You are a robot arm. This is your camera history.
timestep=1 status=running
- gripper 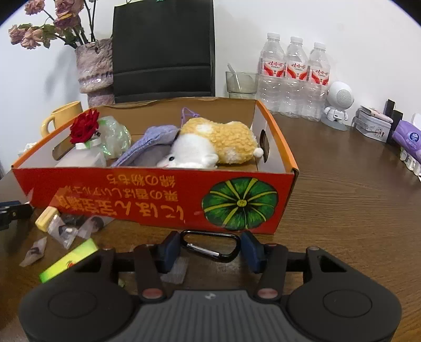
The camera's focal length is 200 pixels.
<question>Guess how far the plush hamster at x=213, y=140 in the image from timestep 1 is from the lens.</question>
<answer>228 mm</answer>
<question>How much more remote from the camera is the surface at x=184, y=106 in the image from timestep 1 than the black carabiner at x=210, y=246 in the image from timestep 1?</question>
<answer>156 mm</answer>
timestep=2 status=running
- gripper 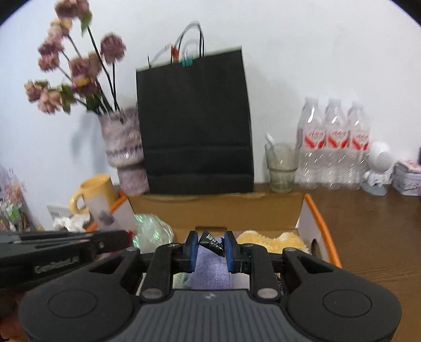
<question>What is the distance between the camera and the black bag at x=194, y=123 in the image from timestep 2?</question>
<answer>396 mm</answer>
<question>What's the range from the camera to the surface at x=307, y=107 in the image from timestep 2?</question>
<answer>392 mm</answer>
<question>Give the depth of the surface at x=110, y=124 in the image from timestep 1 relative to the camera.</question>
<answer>272 mm</answer>
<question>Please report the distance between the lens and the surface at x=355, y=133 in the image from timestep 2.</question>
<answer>359 mm</answer>
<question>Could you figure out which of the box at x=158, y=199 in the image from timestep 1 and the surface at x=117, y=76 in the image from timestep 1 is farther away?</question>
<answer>The surface at x=117, y=76 in the image from timestep 1</answer>
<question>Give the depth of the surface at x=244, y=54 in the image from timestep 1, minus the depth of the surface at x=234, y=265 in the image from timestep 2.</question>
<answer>342 mm</answer>
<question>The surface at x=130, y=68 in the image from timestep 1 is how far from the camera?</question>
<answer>385 mm</answer>
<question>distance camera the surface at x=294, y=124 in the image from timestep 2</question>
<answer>447 mm</answer>
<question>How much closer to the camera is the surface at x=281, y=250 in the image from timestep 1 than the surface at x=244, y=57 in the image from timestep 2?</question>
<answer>311 mm</answer>
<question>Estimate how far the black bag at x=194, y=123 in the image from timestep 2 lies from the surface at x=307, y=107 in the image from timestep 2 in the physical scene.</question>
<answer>267 mm</answer>
